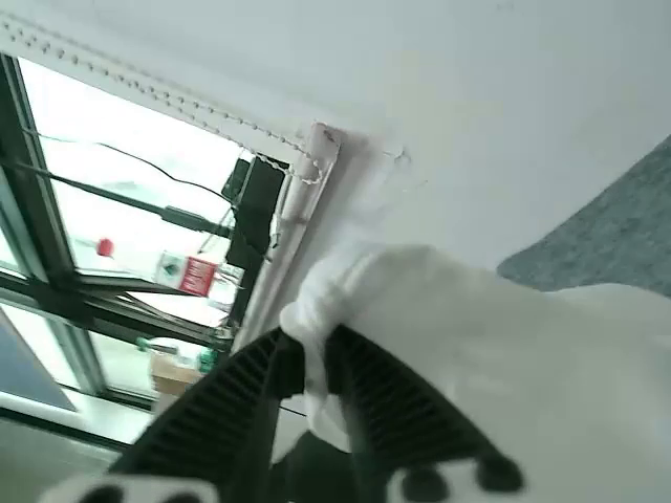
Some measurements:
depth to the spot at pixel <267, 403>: 10.2 cm
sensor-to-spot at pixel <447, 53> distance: 37.9 cm
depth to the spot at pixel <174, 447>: 8.5 cm
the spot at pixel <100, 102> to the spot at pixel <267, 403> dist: 72.2 cm
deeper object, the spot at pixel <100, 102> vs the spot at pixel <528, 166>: The spot at pixel <100, 102>
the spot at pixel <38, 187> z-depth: 121.8 cm
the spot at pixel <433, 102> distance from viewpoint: 41.3 cm
